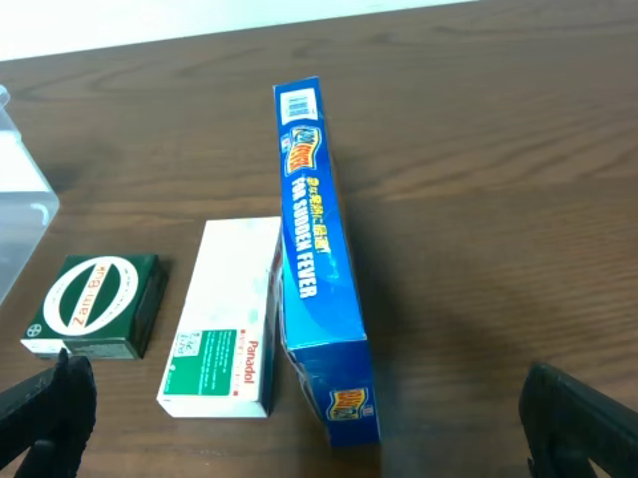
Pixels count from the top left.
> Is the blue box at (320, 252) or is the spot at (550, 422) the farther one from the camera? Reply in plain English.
I think the blue box at (320, 252).
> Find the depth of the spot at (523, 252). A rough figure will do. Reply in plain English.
The depth is 28 centimetres.
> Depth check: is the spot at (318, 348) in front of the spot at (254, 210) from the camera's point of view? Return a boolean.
True
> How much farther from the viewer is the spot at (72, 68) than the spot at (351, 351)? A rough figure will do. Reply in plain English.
Something like 39 centimetres.
